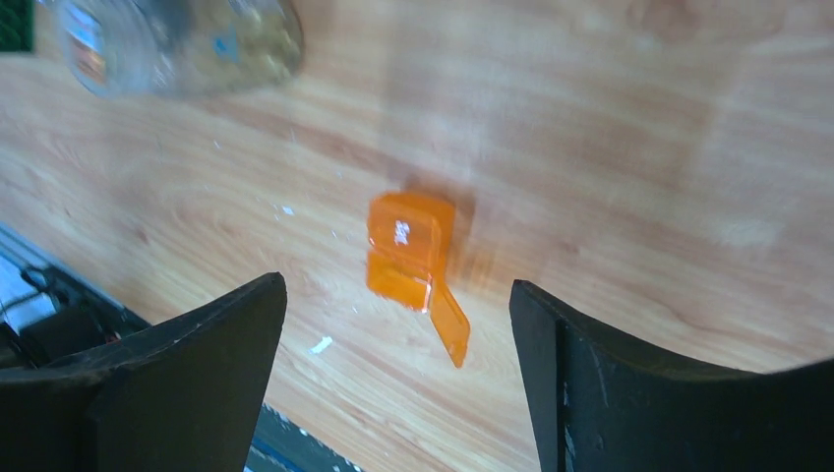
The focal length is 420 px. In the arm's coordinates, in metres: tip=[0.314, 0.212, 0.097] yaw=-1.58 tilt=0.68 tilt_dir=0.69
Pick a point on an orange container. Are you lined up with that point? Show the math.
Orange container: at (412, 218)
Spot straight below the gripper: (474, 216)
Error right in the picture ≈ -0.023 m
Error up in the picture ≈ 0.003 m
Picture right, in the arm's axes = (cos(yaw), sin(yaw)) = (cos(-1.58), sin(-1.58)) = (-0.009, -1.000)
Picture up, in the arm's axes = (-sin(yaw), cos(yaw)) = (1.000, -0.009)
Move = error right × picture right + error up × picture up = -0.023 × (-0.009, -1.000) + 0.003 × (1.000, -0.009) = (0.003, 0.023) m
New position = tip + move = (0.314, 0.212) + (0.003, 0.023) = (0.317, 0.235) m
Length of the move = √(0.003² + 0.023²) = 0.023 m
Lined up (within 0.02 m)? 0.023 ≥ 0.02, so no
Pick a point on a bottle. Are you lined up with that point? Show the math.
Bottle: at (143, 36)
Spot straight below the gripper: (474, 216)
Error right in the picture ≈ -0.104 m
Error up in the picture ≈ 0.084 m
Picture right, in the arm's axes = (cos(yaw), sin(yaw)) = (cos(-1.58), sin(-1.58)) = (-0.009, -1.000)
Picture up, in the arm's axes = (-sin(yaw), cos(yaw)) = (1.000, -0.009)
Move = error right × picture right + error up × picture up = -0.104 × (-0.009, -1.000) + 0.084 × (1.000, -0.009) = (0.085, 0.103) m
New position = tip + move = (0.314, 0.212) + (0.085, 0.103) = (0.399, 0.315) m
Length of the move = √(0.085² + 0.103²) = 0.134 m
Lined up (within 0.02 m)? 0.134 ≥ 0.02, so no
